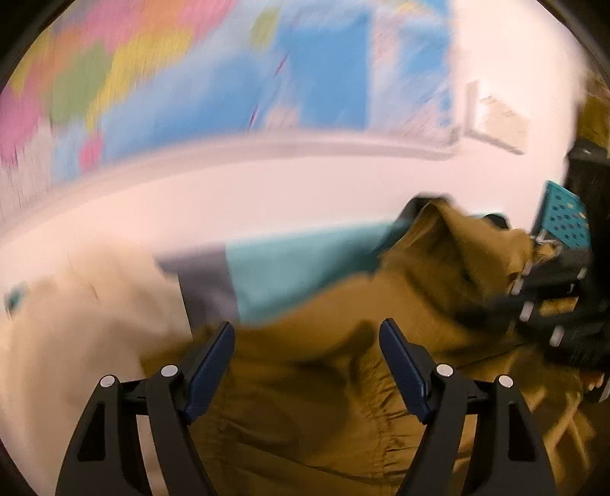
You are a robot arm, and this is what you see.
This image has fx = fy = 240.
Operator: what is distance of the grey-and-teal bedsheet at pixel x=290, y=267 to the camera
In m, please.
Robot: The grey-and-teal bedsheet at pixel x=290, y=267 sits about 0.227 metres away.
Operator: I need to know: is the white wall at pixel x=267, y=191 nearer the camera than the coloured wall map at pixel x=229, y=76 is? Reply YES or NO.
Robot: NO.
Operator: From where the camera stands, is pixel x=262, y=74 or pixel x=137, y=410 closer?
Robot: Pixel x=137, y=410 is the nearer one.
